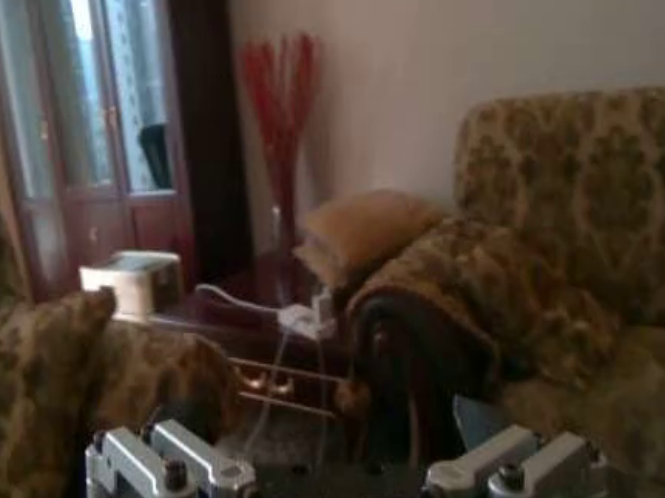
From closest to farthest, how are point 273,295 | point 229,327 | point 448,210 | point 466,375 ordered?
point 466,375, point 229,327, point 273,295, point 448,210

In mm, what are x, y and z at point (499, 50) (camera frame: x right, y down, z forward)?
(609, -549, 1870)

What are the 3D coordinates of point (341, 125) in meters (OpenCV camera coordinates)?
(0.039, -0.413, 2.232)

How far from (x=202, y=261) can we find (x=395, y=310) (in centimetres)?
128.6

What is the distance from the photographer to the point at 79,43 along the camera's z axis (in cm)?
240.8

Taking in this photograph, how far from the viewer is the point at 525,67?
183.8cm

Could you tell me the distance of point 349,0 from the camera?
211.4cm

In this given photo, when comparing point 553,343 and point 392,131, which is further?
point 392,131

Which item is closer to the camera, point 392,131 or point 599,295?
point 599,295

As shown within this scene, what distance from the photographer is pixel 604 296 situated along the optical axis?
4.917 feet

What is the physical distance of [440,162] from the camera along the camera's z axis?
6.693 feet

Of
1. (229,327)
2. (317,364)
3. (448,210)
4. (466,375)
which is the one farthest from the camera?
(448,210)

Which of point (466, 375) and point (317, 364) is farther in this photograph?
point (317, 364)

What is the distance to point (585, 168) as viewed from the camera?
4.991ft

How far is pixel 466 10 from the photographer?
1.90m

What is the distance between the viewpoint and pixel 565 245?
154.8cm

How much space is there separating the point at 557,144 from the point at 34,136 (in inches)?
105.60

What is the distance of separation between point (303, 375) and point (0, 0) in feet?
8.24

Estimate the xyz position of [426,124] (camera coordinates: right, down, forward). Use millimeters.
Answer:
(377, -379, 2044)

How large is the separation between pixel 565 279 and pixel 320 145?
1.20m

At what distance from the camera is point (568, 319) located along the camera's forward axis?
1.28 metres

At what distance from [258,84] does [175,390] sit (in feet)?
4.41

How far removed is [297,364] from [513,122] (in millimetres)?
888
